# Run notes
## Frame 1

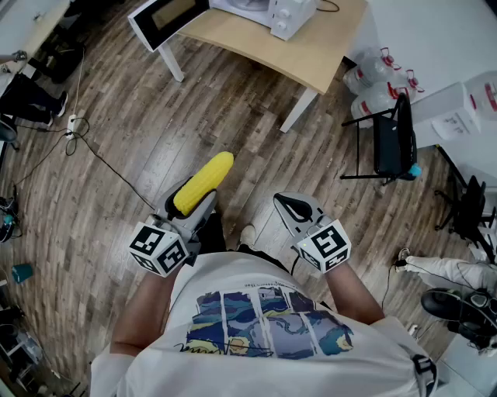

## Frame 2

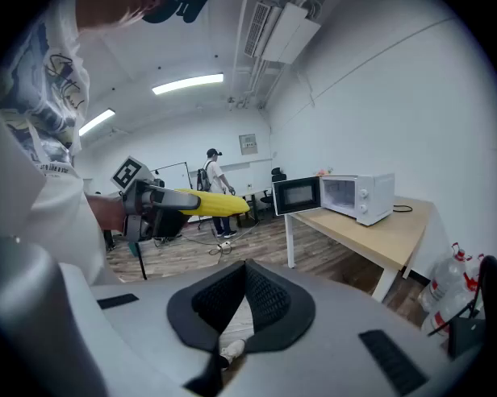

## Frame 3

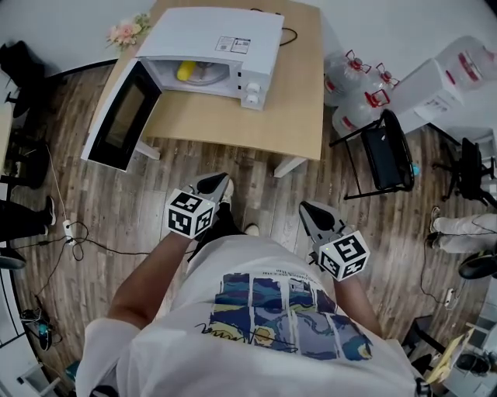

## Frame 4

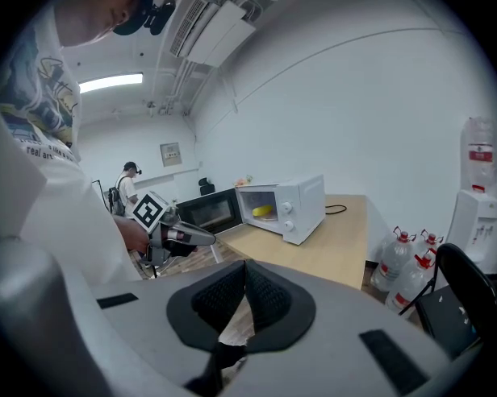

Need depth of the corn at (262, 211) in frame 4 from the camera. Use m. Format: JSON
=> {"answer_m": 0.73}
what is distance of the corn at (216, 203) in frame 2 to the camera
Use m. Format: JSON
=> {"answer_m": 0.20}
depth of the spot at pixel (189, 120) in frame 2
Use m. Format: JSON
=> {"answer_m": 2.72}
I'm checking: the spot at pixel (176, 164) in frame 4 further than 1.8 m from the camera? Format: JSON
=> {"answer": true}
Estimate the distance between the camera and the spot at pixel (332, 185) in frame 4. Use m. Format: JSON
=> {"answer_m": 0.99}
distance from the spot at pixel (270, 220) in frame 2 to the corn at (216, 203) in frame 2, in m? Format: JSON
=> {"answer_m": 2.63}
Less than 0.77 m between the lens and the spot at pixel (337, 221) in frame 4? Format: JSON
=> {"answer": true}
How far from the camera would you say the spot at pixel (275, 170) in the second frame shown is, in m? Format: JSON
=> {"answer_m": 3.04}
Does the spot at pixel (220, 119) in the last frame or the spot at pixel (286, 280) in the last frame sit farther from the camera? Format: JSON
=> {"answer": "spot at pixel (220, 119) in the last frame"}
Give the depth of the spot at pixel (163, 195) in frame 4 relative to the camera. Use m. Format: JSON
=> {"answer_m": 2.47}
